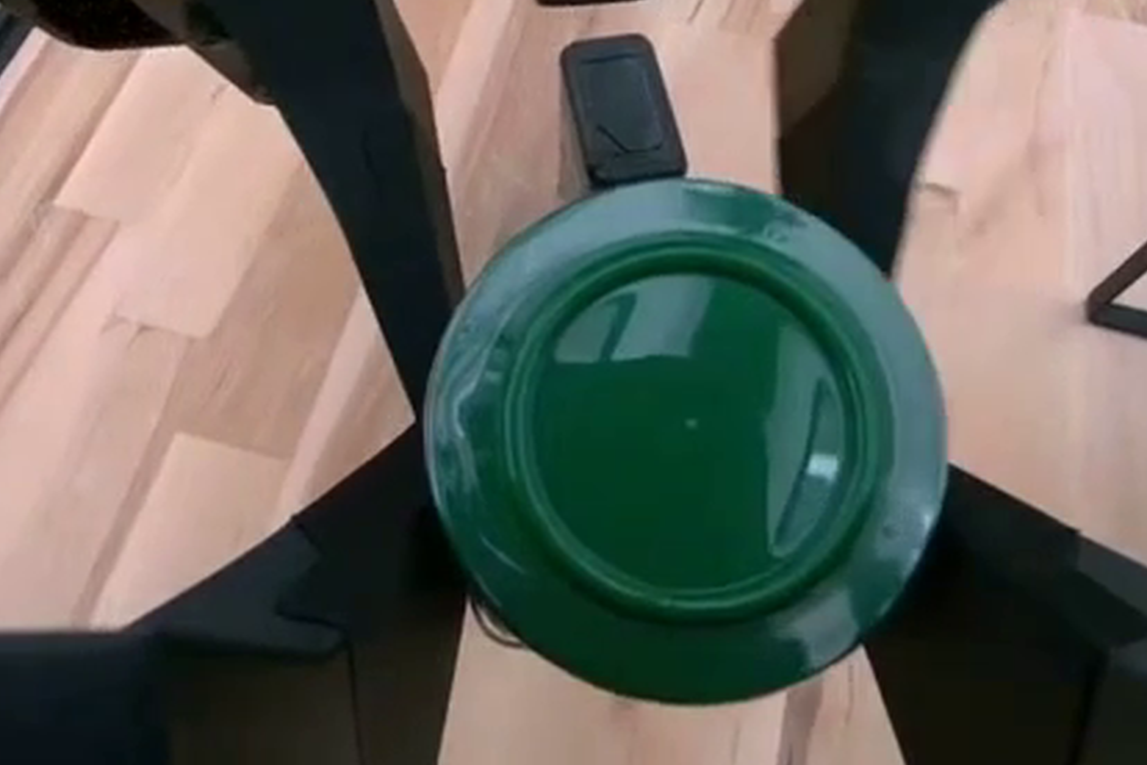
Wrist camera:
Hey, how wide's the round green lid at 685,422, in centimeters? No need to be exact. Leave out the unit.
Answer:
4
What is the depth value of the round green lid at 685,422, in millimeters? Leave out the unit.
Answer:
76
